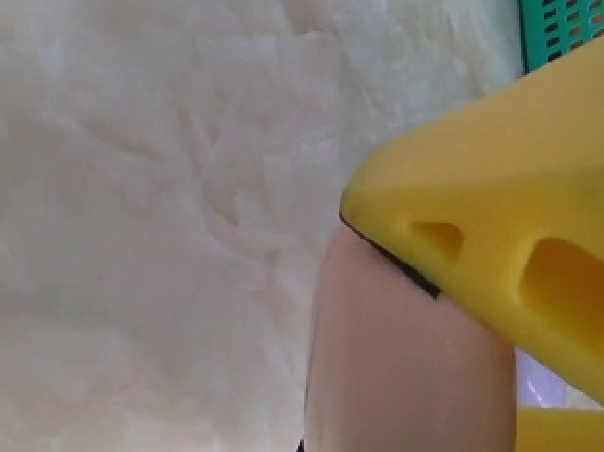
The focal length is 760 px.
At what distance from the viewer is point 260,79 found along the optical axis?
0.685 feet

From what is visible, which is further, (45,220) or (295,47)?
(295,47)

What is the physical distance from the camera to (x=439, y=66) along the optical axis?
33.5cm

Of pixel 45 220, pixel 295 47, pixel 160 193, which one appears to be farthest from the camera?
pixel 295 47

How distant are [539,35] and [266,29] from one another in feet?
0.949

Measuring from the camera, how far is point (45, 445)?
12.6 centimetres

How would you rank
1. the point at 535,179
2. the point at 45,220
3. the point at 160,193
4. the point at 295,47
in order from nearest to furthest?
the point at 535,179 < the point at 45,220 < the point at 160,193 < the point at 295,47

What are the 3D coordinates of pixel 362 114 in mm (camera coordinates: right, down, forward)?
(20, -38, 259)

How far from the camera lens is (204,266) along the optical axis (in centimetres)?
17.1

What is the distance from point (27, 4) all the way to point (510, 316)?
0.367 ft

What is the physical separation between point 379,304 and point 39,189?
7.9cm

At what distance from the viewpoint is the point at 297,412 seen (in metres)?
0.190

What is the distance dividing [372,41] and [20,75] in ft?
0.541

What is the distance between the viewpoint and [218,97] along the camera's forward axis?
0.623 feet

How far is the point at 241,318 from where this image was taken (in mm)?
179

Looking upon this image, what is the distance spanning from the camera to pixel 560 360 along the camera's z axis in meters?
0.075

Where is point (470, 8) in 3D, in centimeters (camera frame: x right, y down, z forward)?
(8.6, -11.1, 39.4)

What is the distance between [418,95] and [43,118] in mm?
192

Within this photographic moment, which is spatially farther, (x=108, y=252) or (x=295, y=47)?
(x=295, y=47)

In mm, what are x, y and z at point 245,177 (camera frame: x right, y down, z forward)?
(-15, -12, 193)

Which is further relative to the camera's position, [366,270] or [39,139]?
[39,139]

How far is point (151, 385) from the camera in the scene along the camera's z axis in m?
0.150

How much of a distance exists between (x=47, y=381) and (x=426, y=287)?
0.253 feet
